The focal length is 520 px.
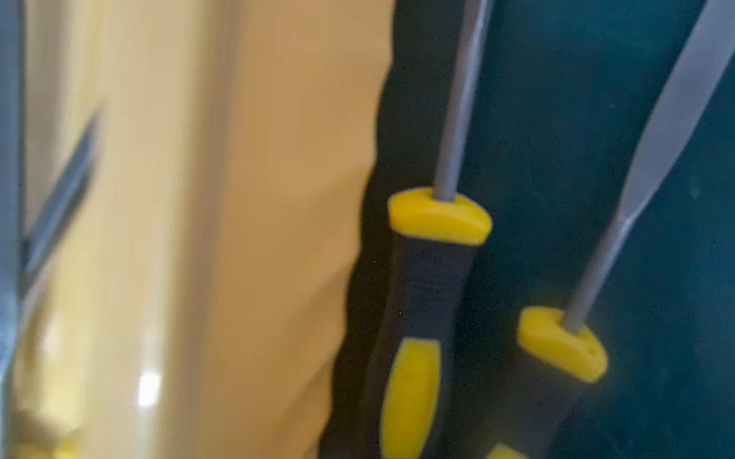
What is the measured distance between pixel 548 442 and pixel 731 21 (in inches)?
3.00

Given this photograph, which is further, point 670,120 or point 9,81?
point 9,81

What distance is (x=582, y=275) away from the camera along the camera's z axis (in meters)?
0.091

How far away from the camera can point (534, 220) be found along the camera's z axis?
9.4 centimetres

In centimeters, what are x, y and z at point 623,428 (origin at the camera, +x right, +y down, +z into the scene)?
(5.2, 3.8, 9.6)

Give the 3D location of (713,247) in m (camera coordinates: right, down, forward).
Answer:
(0.065, 0.003, 0.085)

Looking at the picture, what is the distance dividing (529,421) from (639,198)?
0.141ft

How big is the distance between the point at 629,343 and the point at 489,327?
0.028 m

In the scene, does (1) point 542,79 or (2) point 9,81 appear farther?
(2) point 9,81

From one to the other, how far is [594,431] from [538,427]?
21 millimetres

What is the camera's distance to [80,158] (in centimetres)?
11.6

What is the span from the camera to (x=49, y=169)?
12.0cm

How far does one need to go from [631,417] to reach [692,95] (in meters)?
0.060

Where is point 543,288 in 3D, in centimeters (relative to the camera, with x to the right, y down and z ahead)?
(3.4, 1.1, 9.6)

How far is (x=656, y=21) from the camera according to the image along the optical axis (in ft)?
0.269

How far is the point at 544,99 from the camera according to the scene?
0.298 ft

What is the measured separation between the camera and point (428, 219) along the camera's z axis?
89 mm

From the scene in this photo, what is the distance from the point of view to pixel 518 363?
8.7 centimetres

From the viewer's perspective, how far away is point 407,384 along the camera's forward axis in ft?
0.301
